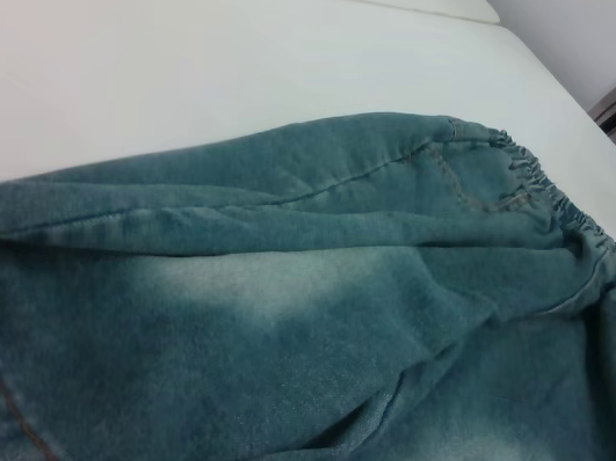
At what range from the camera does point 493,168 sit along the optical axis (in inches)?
20.92

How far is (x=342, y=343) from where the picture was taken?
0.976 ft

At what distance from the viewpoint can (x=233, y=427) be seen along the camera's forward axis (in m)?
0.244

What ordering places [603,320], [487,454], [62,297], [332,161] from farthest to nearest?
[603,320] > [332,161] > [487,454] > [62,297]

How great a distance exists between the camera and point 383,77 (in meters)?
0.558

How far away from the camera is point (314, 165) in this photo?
399mm

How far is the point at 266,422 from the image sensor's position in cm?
25.3

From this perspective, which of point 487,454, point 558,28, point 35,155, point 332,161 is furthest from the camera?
point 558,28

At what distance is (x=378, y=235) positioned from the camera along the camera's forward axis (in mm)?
369

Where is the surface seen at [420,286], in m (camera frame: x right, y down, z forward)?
(0.057, 0.029, 0.359)

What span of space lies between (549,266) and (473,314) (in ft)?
0.352

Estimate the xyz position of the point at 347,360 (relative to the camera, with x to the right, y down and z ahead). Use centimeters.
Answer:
(1.6, 5.4, 29.2)

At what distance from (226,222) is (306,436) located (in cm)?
9.3

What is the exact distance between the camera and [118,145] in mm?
332

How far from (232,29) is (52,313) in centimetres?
27.7

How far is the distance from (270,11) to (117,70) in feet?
0.591

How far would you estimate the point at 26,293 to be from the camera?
9.64 inches

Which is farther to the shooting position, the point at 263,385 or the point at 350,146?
the point at 350,146

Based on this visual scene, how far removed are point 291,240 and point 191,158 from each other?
6.7 centimetres

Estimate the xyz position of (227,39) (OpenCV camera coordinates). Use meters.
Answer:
(-0.051, -0.122, 0.453)

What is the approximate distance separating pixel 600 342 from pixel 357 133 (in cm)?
21.2

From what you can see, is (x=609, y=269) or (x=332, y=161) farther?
(x=609, y=269)

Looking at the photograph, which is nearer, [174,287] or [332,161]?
[174,287]
